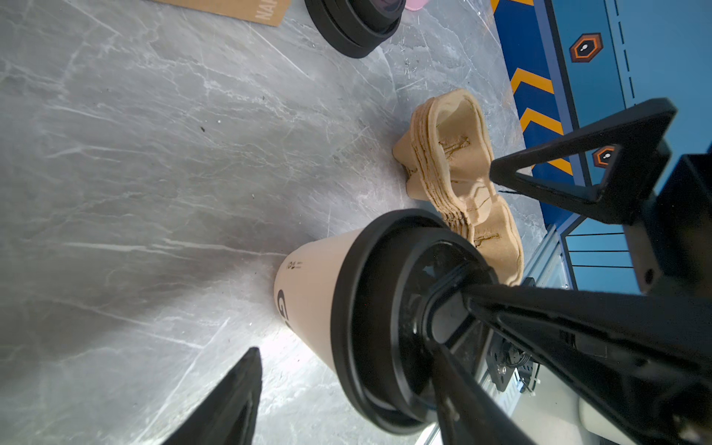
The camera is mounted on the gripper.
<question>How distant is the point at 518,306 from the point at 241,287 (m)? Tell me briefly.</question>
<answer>Measured in 3D, the distance from the point at 241,287 to the point at 518,306 is 0.159m.</answer>
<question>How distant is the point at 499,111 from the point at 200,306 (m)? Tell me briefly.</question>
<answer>Measured in 3D, the distance from the point at 200,306 to the point at 499,111 is 0.539m.</answer>
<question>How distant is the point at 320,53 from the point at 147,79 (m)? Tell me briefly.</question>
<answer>Measured in 3D, the distance from the point at 147,79 to the point at 320,53 is 0.140m.</answer>
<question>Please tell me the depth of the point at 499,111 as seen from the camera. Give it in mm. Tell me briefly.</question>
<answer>The point at 499,111 has a depth from the camera of 463mm.</answer>
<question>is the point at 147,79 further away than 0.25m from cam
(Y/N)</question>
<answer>N</answer>
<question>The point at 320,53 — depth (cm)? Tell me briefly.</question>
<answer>Seen from the camera, the point at 320,53 lies at a depth of 23.0cm.</answer>
